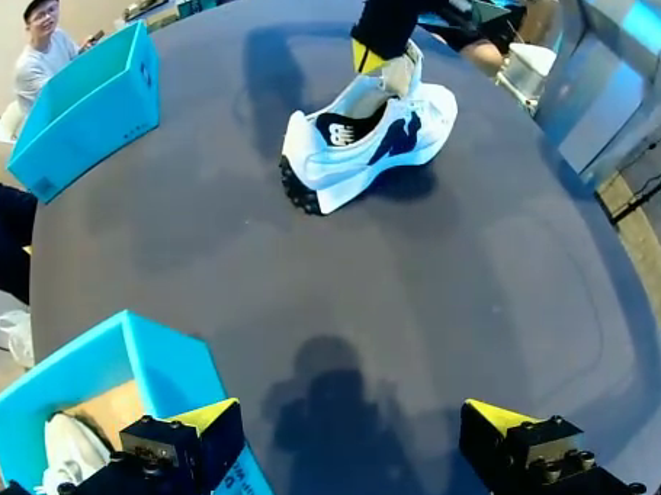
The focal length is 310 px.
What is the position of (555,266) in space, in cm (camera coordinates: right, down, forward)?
(30.7, 1.6, 33.9)

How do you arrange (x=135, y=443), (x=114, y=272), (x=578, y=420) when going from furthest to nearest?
(x=114, y=272), (x=578, y=420), (x=135, y=443)

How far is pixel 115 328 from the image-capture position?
0.181m

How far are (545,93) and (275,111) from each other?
0.807 meters

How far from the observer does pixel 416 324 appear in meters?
0.313

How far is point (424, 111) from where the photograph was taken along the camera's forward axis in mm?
363

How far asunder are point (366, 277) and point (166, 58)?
762 millimetres

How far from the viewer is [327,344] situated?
30.6 cm

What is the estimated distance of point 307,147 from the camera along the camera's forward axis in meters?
0.296

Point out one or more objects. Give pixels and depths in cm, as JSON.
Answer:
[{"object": "shoe", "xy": [371, 144], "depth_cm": 32.0}]

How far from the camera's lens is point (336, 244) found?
35.5 centimetres

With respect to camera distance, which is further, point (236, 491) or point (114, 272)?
point (114, 272)

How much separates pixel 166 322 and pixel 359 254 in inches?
9.56

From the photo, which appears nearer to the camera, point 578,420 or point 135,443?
point 135,443

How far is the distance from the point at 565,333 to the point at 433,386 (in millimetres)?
201

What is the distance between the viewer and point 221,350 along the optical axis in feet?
1.001

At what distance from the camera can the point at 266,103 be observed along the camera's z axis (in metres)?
0.473

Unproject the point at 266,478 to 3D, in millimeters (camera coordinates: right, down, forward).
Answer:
(-72, 232, 245)
